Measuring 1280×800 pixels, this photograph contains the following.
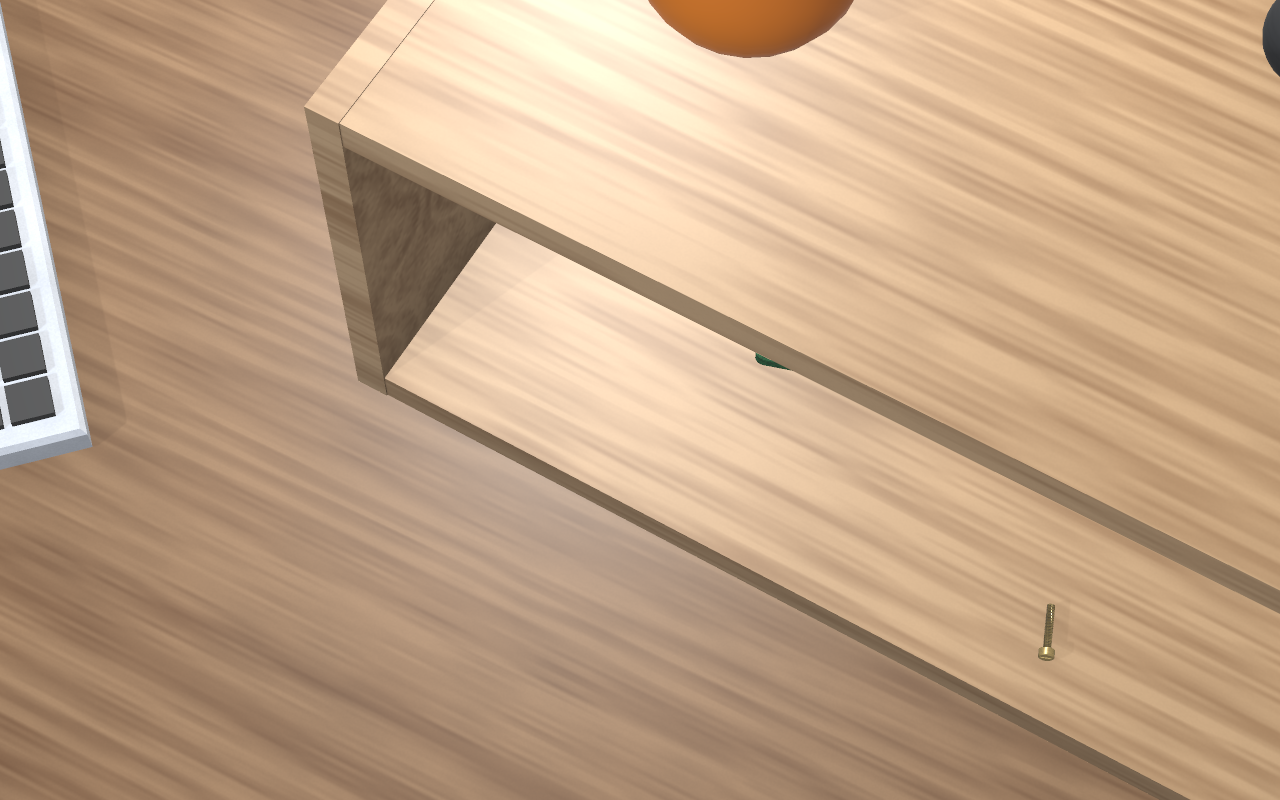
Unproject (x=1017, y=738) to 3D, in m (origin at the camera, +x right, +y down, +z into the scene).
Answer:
(0.132, 0.118, 0.847)

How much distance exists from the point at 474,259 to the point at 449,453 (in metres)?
0.08

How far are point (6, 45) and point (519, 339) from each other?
24.9 centimetres

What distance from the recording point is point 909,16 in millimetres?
776

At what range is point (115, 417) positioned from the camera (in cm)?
90.5

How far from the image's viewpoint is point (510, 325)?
0.91m

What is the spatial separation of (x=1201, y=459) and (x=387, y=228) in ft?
0.96

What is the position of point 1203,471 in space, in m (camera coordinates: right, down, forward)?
(0.163, 0.021, 0.699)

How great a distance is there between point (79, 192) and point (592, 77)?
11.01 inches

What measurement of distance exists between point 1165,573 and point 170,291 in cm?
38.8

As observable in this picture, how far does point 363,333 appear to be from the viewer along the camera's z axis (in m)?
0.88

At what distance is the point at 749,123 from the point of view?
2.481 ft

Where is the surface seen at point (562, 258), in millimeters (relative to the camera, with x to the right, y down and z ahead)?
(-30, -54, 925)

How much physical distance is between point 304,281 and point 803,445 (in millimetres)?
205

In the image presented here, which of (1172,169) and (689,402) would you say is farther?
(689,402)

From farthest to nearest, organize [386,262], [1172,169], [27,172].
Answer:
[27,172]
[386,262]
[1172,169]

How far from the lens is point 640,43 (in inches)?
30.34

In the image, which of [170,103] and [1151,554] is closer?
[1151,554]

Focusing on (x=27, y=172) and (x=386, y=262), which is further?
(x=27, y=172)

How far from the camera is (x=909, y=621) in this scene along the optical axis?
0.85m

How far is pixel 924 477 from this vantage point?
34.68 inches

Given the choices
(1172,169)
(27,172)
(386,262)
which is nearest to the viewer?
(1172,169)

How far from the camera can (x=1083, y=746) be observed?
2.737ft
